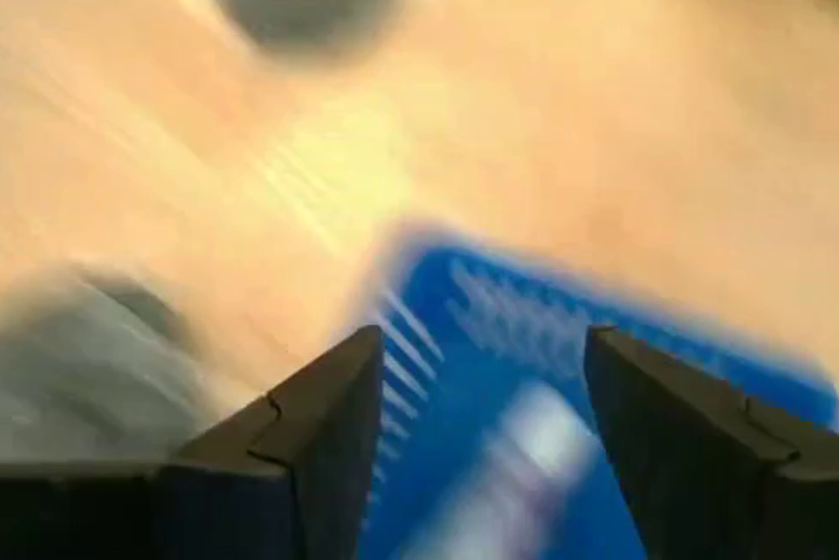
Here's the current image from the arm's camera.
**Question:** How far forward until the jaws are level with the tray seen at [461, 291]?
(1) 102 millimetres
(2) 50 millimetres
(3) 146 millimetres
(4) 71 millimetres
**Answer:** (1)

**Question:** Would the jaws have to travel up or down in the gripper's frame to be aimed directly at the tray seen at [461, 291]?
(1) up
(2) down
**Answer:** (2)

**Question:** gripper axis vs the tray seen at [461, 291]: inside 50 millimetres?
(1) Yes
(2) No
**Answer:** (1)

